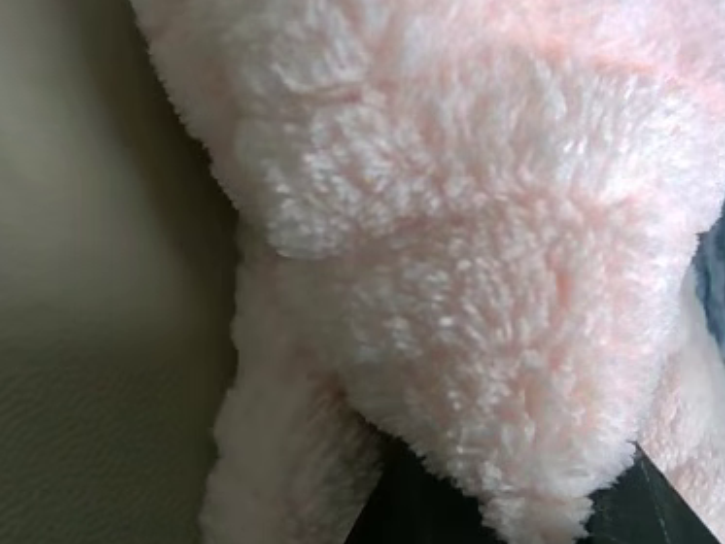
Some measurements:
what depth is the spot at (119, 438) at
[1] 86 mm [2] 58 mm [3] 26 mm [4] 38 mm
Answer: [1] 86 mm
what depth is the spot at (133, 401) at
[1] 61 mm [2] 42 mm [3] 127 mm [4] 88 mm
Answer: [4] 88 mm
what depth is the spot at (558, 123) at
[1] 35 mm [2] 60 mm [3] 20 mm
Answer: [2] 60 mm
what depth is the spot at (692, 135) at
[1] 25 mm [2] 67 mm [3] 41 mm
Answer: [2] 67 mm
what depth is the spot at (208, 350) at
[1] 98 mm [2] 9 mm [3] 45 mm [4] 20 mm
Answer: [1] 98 mm
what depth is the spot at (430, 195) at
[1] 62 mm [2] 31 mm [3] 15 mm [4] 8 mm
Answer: [1] 62 mm
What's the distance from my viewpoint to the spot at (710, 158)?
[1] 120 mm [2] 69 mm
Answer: [2] 69 mm
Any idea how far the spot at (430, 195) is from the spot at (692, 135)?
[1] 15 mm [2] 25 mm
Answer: [2] 25 mm
